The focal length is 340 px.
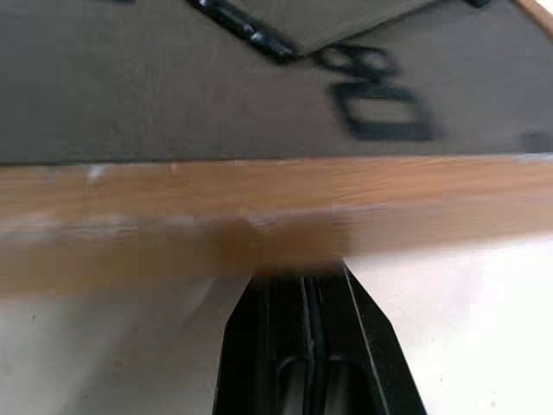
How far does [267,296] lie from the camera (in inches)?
2.74

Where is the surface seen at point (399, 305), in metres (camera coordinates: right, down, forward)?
(0.040, 0.031, 0.106)

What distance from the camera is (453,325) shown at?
116 mm

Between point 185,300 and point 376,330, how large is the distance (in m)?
0.05

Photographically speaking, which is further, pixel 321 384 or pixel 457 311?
pixel 457 311

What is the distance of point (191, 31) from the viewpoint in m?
0.09

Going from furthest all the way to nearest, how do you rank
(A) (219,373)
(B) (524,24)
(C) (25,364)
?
1. (B) (524,24)
2. (C) (25,364)
3. (A) (219,373)

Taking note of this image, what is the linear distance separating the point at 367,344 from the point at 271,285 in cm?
2.2

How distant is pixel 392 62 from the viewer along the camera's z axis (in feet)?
0.36

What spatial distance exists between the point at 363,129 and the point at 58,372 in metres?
0.10

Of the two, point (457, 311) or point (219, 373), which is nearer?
point (219, 373)

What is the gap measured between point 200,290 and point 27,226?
0.144 ft

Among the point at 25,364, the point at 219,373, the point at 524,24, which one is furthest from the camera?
the point at 524,24

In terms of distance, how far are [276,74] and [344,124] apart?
0.02m

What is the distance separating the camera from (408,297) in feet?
0.36

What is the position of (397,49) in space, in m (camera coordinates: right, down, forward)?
(0.043, -0.054, 0.115)

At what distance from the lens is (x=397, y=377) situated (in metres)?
0.06

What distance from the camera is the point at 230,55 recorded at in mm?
89

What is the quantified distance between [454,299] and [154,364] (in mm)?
99

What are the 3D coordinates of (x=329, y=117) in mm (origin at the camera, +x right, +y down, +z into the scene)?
(15, -23, 88)

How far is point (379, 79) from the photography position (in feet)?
0.34

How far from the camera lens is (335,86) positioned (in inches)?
3.74
